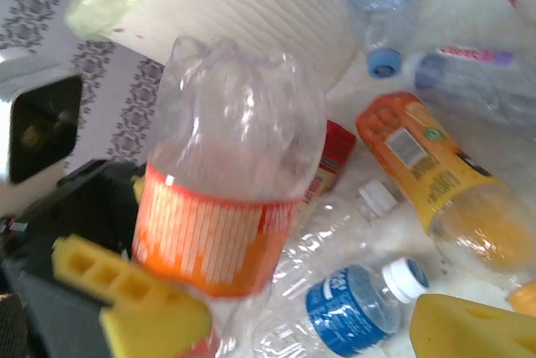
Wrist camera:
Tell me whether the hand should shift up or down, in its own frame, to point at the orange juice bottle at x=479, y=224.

Down

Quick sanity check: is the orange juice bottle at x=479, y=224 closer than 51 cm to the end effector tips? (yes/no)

Yes

